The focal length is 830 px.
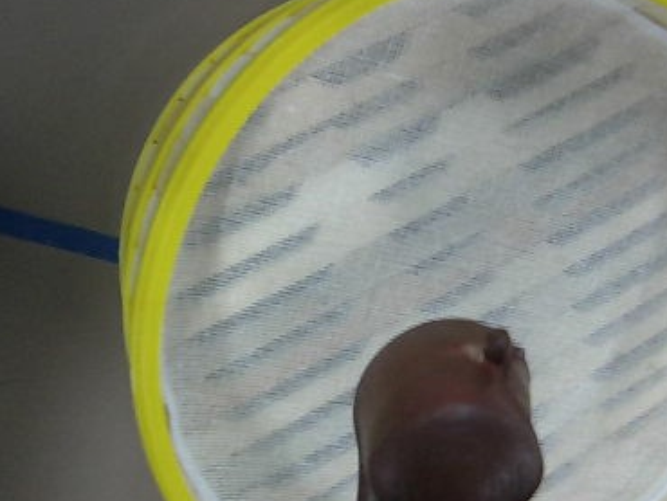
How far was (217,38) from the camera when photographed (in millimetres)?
322

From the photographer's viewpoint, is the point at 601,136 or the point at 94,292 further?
the point at 94,292

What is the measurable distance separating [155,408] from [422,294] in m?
0.096

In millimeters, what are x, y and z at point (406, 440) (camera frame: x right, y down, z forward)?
(12, 31, 136)

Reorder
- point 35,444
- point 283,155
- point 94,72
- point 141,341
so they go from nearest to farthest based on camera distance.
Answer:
1. point 141,341
2. point 283,155
3. point 94,72
4. point 35,444

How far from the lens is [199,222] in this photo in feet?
0.799

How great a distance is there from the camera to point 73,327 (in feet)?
1.090

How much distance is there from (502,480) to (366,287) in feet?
0.446

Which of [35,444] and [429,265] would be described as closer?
[429,265]

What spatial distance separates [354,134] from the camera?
255mm

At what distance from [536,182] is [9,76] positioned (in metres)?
0.192

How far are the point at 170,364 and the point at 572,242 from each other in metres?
0.140

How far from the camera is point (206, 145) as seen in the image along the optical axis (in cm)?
20.8

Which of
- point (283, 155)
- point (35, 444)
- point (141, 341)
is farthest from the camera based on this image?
point (35, 444)

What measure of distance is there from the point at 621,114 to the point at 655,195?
33 millimetres

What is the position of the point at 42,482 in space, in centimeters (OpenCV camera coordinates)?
(-11.6, 9.3, 34.3)

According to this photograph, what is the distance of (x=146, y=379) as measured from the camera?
0.217 meters

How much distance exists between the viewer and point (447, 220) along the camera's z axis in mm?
270

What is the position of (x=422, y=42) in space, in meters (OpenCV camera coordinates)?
(0.027, -0.064, 0.252)

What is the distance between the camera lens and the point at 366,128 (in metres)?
0.256

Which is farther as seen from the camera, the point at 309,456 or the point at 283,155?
the point at 309,456

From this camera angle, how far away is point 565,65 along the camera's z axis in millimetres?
265

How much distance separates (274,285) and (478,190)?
73 millimetres
